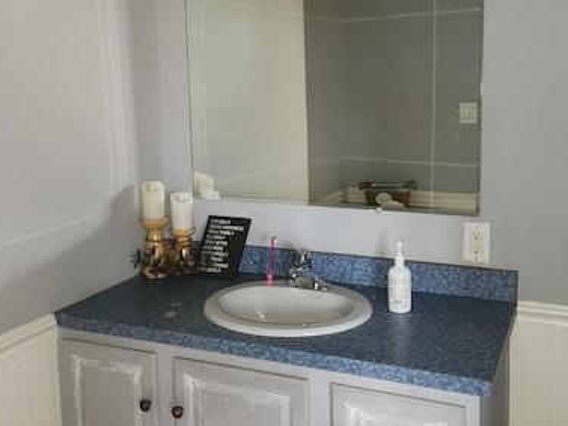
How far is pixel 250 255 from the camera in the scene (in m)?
2.18

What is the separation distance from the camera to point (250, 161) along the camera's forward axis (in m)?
2.17

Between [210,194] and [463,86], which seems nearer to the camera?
[463,86]

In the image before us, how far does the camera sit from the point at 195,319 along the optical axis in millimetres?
1793

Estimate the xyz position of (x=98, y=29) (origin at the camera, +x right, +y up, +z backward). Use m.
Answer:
(-0.57, 0.56, -1.94)

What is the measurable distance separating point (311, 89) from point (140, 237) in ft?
2.53

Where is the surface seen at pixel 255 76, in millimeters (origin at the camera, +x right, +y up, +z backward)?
(-96, 459, -2125)

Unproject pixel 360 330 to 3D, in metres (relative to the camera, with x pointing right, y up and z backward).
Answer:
(0.20, -0.30, -1.68)

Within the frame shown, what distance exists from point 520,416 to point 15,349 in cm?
141

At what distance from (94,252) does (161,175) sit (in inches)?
15.5

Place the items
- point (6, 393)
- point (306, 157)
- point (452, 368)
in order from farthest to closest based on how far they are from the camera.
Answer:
point (306, 157), point (6, 393), point (452, 368)

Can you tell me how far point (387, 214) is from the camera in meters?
1.96

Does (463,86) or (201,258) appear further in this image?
(201,258)

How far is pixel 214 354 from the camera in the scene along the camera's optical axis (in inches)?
66.6

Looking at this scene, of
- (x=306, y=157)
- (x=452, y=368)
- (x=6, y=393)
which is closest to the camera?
(x=452, y=368)

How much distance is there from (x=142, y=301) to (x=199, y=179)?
1.62 feet

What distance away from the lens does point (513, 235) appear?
1.81 metres

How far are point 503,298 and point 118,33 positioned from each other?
1.42 metres

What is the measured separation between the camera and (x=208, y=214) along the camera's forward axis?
225 centimetres

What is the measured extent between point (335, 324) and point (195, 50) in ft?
3.51

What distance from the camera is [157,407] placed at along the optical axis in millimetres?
1799

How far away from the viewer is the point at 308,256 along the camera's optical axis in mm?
2019

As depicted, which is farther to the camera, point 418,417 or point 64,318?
point 64,318
